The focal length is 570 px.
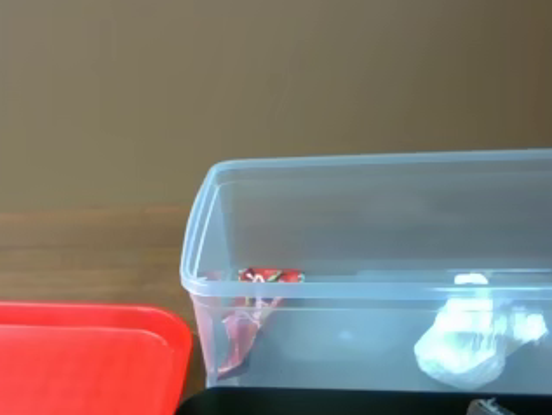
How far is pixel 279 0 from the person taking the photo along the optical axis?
0.551 meters

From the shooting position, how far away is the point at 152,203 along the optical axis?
0.632 metres

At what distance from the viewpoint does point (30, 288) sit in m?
0.476

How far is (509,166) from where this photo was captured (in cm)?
43.6

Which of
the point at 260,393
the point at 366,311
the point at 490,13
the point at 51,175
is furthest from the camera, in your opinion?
the point at 51,175

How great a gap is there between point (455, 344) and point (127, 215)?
404 millimetres

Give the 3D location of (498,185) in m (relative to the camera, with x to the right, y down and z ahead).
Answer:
(0.160, -0.016, 0.442)

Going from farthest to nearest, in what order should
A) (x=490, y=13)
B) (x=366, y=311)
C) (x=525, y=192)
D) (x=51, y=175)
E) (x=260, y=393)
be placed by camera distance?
(x=51, y=175)
(x=490, y=13)
(x=525, y=192)
(x=260, y=393)
(x=366, y=311)

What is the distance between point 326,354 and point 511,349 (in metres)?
0.088

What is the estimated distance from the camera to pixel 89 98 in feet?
1.896

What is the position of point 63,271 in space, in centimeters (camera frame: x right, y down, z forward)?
(-19.7, 5.9, 50.0)

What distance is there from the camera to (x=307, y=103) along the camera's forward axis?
0.595 m

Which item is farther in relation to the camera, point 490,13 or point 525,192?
point 490,13

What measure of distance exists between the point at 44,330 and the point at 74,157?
0.248m

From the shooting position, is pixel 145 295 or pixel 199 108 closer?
pixel 145 295

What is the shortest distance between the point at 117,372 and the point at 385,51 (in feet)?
1.299

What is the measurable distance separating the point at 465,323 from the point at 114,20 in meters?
0.435

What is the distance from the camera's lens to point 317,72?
1.907ft

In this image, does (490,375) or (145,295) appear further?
(145,295)

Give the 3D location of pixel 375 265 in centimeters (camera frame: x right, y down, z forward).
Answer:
(7.8, 4.8, 47.6)

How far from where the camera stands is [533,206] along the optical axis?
1.473ft

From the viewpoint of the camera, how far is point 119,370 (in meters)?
0.375

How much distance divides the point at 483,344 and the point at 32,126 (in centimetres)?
49.5
